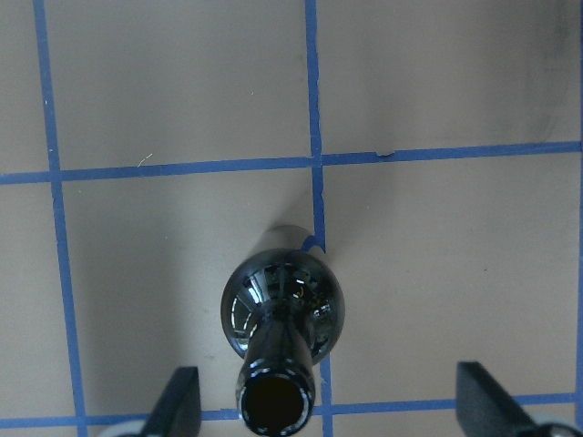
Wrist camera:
further back: point (321, 304) or point (428, 119) - Point (428, 119)
further back: point (271, 288) or point (426, 325) - Point (426, 325)
lens-to-point (35, 420) distance - 413 mm
point (25, 269) z-depth - 399 mm
point (334, 57) distance to camera - 376 mm
